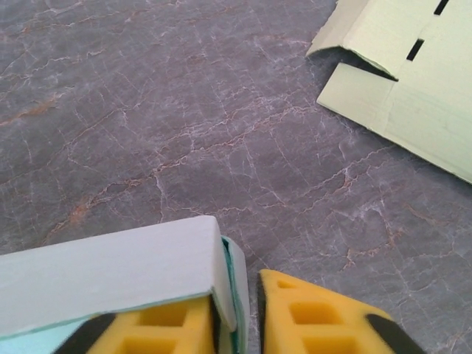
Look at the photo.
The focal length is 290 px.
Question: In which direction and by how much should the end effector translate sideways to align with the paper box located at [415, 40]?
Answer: 12.6 centimeters to the right

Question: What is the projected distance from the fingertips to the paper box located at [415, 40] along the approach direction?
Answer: 15.7 centimeters

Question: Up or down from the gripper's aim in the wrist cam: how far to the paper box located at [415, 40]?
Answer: 7.0 centimeters up

